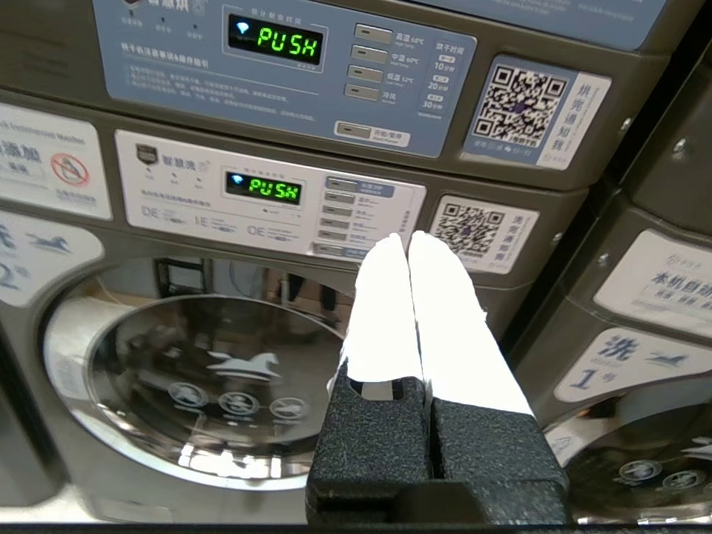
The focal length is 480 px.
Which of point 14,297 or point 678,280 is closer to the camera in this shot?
point 678,280

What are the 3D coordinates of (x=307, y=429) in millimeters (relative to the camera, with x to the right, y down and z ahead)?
(-77, 255, 762)

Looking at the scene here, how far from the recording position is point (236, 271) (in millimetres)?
535

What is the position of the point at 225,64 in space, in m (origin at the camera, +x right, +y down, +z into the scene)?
(-0.100, -0.156, 0.373)

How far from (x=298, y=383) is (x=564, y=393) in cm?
36.3

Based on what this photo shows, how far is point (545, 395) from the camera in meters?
0.643

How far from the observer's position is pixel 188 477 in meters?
0.825

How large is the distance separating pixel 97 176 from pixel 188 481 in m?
0.638

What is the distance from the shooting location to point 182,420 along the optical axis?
0.756 metres

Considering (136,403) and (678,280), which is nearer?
(678,280)

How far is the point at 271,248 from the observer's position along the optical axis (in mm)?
498

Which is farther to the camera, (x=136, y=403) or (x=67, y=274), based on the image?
(x=136, y=403)

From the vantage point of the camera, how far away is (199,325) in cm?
61.8

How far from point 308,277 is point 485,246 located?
191 millimetres

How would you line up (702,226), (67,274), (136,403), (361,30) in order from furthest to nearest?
(136,403) → (67,274) → (702,226) → (361,30)

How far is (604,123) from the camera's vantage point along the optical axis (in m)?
0.408

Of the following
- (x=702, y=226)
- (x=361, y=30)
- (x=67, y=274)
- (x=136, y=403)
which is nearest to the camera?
(x=361, y=30)

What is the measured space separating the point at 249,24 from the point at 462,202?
0.783 ft

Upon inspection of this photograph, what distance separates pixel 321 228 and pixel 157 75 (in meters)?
0.192

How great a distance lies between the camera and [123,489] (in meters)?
0.923

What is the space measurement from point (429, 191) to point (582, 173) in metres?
0.143

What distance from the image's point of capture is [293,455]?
80.9 centimetres

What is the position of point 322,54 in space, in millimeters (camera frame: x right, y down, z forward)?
(-25, -161, 366)
